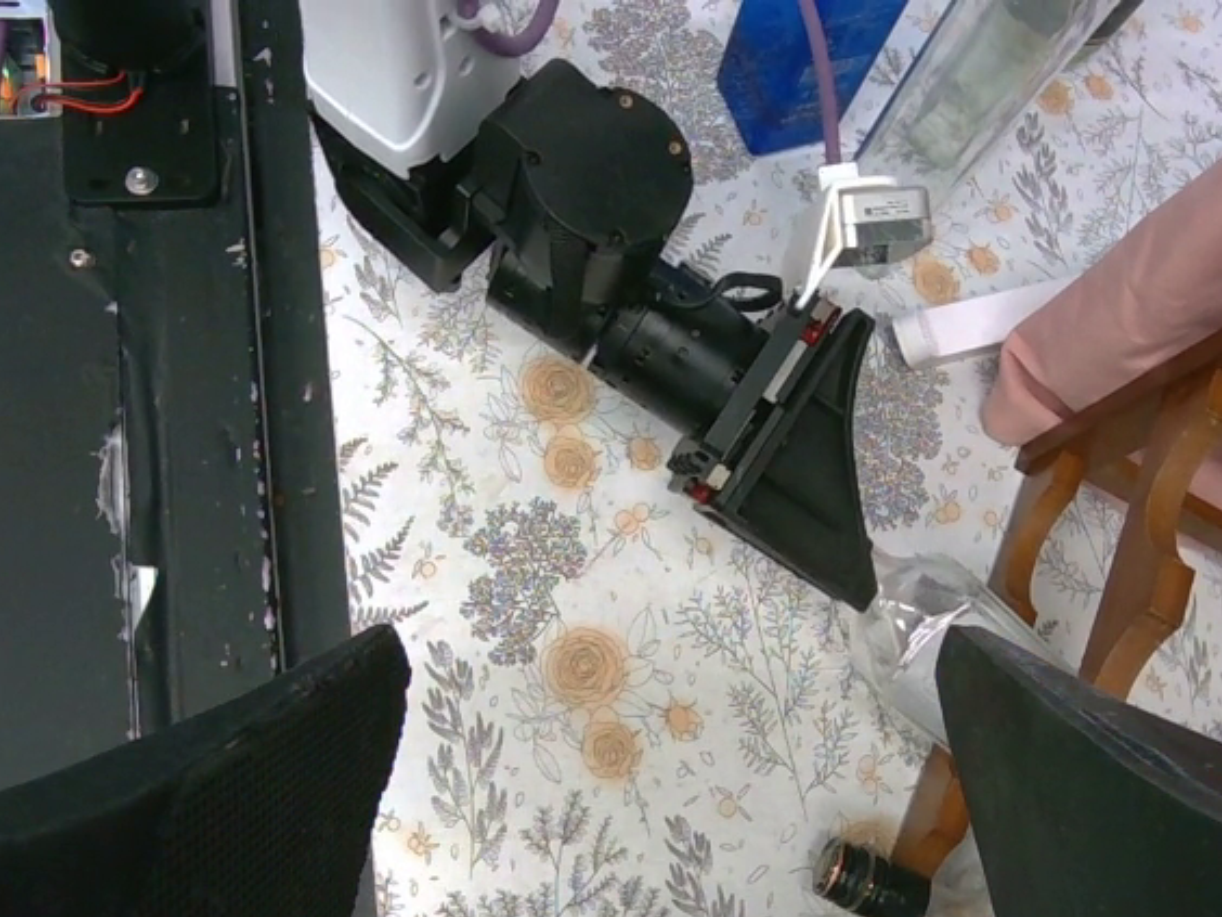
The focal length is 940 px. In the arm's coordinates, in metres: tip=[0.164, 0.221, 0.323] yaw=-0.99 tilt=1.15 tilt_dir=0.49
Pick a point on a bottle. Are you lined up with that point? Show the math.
Bottle: pixel (937, 911)
Spot straight below the gripper: (548, 741)
Offset right in the image ~ 0.181 m
Offset up in the image ~ -0.079 m
Image right, in the arm's axes = (cos(yaw), sin(yaw)) = (cos(-0.99), sin(-0.99)) = (0.549, -0.836)
Image up, in the arm's axes = (-sin(yaw), cos(yaw)) = (0.836, 0.549)
Move = offset right * image right + offset up * image up = 0.181 * (0.549, -0.836) + (-0.079) * (0.836, 0.549) = (0.033, -0.195) m
New position = tip + move = (0.164, 0.221) + (0.033, -0.195) = (0.197, 0.026) m
Distance to move = sqrt(0.033**2 + (-0.195)**2) = 0.198 m
Lined up (within 0.02 m)? 0.198 >= 0.02, so no
